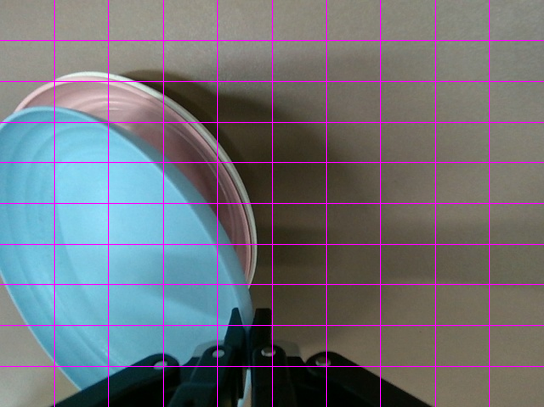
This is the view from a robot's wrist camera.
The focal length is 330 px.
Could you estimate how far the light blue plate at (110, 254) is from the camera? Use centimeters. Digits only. 20.6
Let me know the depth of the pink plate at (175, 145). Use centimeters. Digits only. 19.5
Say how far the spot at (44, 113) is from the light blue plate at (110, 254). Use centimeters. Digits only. 9.1
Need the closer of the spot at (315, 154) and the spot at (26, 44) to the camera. spot at (315, 154)
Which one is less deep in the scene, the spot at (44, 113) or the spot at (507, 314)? spot at (44, 113)
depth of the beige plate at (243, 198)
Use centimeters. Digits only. 18.8
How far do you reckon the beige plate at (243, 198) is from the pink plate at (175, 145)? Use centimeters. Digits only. 5.2
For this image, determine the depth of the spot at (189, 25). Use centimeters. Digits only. 18.2
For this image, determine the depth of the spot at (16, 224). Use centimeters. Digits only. 20.3
